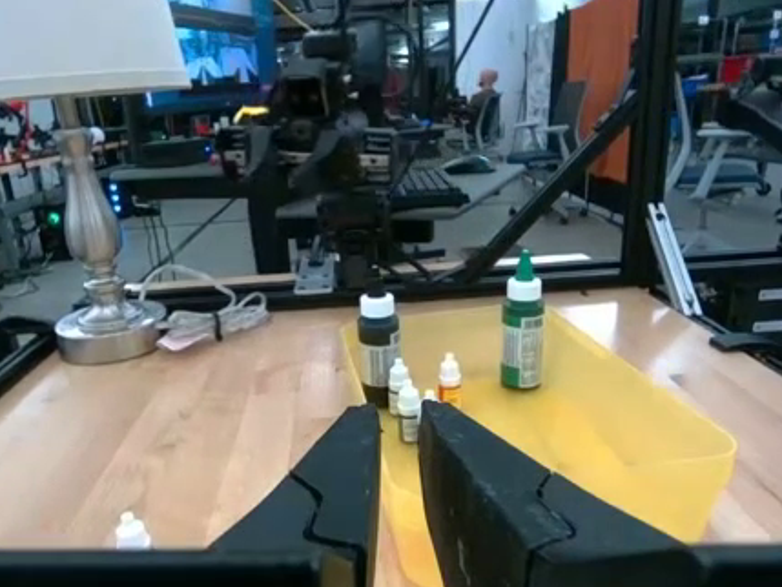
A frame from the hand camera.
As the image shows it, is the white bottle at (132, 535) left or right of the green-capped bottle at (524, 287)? left
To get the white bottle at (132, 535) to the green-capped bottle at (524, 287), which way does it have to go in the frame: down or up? up
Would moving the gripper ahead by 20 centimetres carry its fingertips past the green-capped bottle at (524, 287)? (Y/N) N
